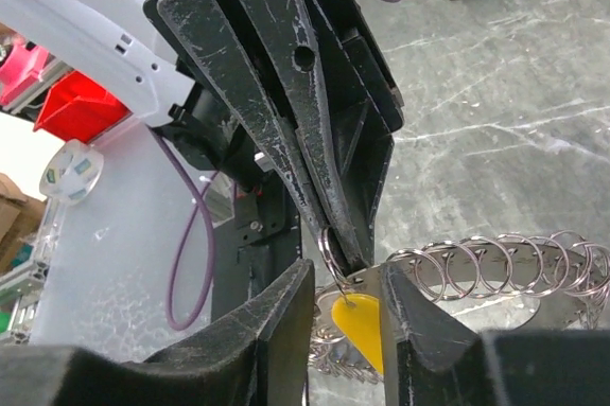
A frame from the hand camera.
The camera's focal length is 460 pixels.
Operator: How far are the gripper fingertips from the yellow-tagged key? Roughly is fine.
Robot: 2 cm in a straight line.
